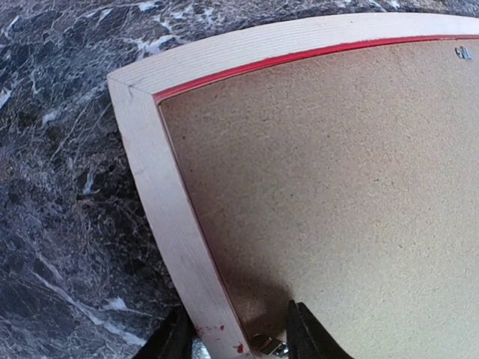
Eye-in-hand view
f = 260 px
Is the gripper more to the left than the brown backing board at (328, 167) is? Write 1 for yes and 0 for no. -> 1
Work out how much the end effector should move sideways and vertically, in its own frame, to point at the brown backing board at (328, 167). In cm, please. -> 3.6cm right, 5.1cm up
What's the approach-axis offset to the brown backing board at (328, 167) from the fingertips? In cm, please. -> 3.1cm
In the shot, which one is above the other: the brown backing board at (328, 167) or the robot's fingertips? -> the brown backing board at (328, 167)
